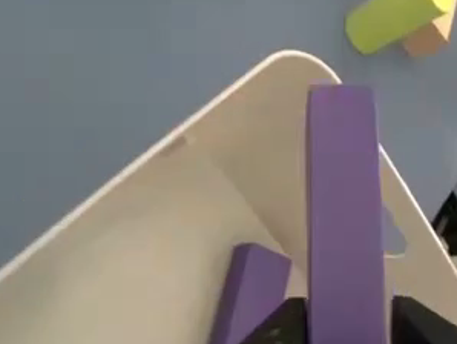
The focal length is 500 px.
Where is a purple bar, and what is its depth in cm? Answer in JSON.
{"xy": [342, 234], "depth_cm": 9.3}
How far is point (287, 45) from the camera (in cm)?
26.7
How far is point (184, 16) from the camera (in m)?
0.23
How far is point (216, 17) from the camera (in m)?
0.24
